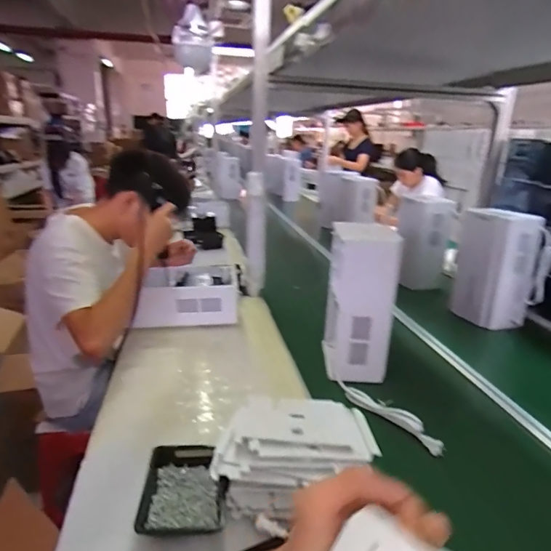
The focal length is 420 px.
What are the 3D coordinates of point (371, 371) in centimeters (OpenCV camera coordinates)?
(24.5, 24.5, 108.6)

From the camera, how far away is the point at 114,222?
49.43 inches

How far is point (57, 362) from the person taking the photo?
1.243m

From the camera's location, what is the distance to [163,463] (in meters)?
0.695

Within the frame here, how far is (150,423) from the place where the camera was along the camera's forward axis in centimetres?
86.7

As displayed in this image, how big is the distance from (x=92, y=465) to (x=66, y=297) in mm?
454

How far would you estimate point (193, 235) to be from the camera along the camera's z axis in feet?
8.140

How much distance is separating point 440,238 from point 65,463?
1693 mm

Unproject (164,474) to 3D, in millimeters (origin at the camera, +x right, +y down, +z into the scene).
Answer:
(-180, 322, 685)

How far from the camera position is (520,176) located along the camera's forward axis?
5.625 ft

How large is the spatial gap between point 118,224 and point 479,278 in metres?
1.242

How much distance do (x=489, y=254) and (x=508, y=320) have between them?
239mm

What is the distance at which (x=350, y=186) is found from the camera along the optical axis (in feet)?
9.190

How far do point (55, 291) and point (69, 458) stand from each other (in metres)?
0.672

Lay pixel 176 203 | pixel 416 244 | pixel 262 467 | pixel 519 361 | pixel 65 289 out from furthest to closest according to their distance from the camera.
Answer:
pixel 416 244, pixel 519 361, pixel 176 203, pixel 65 289, pixel 262 467

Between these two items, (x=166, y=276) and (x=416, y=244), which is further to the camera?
(x=416, y=244)

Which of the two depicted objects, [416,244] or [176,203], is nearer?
[176,203]

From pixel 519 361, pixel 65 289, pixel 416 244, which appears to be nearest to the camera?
pixel 65 289

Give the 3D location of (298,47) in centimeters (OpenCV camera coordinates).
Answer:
(6.7, -67.1, 124.5)

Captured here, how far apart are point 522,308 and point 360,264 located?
0.753 meters

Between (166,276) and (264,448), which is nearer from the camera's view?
(264,448)

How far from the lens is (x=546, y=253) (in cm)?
136.6

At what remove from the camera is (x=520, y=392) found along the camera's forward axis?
1240mm
